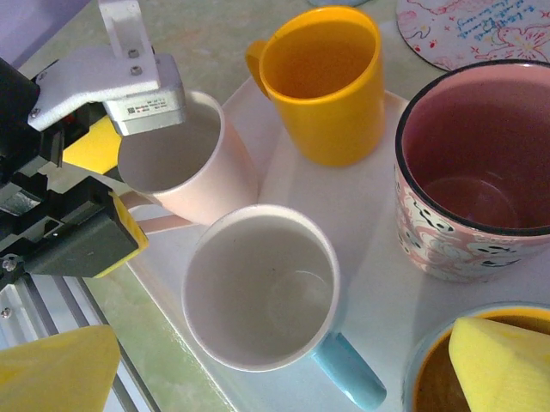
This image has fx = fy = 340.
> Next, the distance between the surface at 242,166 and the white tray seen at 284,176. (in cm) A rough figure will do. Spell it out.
seven centimetres
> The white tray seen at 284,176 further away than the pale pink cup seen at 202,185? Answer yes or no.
yes
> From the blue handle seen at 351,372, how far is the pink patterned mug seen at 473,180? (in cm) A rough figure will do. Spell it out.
seventeen centimetres
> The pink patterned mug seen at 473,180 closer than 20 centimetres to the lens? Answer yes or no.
no
